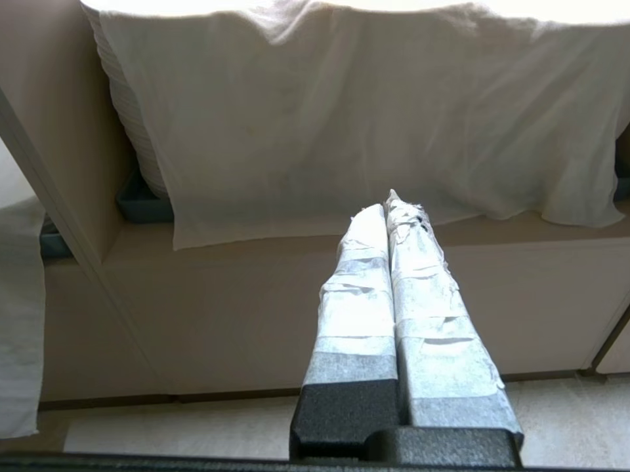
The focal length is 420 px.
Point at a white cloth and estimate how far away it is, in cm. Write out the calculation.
Location: (319, 102)
Edges: (145, 124), (625, 124)
Span in the image = 625 - 145 = 480 px
Physical span ≈ 66.5 cm
Distance = focal length × physical span / span in the image = 420 × 66.5 / 480 = 58.2 cm
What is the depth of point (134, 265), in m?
0.599
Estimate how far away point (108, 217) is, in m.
0.614
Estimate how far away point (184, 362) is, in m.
0.757
